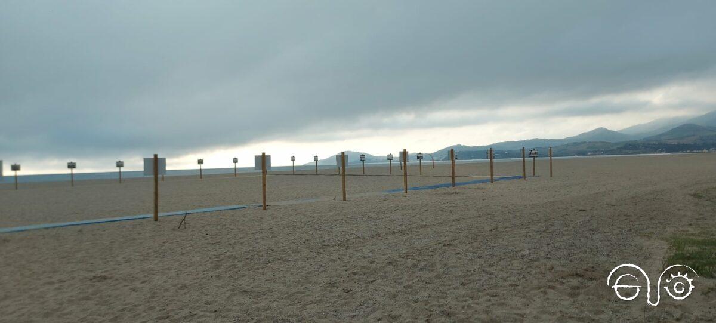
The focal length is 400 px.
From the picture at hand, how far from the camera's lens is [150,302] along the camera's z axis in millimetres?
4996

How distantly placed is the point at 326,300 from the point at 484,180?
66.8ft

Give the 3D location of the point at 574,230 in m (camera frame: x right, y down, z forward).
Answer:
(4.23, 1.35, 7.82)

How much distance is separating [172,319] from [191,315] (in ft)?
0.66

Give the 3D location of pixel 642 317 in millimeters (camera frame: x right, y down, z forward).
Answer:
(2709, 1487, 3812)

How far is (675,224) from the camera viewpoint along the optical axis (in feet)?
27.5

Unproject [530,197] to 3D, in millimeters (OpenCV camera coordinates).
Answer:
(5928, 1229, 13758)

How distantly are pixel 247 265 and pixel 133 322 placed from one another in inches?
86.7

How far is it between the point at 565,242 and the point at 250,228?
6869 mm

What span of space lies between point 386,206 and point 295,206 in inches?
124

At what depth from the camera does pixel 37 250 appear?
807cm

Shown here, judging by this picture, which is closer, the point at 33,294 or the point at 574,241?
the point at 33,294

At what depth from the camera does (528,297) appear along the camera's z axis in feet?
14.8

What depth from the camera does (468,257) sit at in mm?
6254

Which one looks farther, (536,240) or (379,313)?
(536,240)

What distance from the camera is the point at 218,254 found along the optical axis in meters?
7.38

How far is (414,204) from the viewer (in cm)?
1293

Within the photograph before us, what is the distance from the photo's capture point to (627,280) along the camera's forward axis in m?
4.94

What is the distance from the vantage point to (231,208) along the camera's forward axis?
530 inches

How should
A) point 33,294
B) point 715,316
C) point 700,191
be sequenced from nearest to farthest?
point 715,316
point 33,294
point 700,191

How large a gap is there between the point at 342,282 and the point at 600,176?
23058 mm

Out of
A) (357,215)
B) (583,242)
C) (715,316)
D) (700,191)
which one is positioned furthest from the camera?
(700,191)

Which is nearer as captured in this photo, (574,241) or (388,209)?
(574,241)
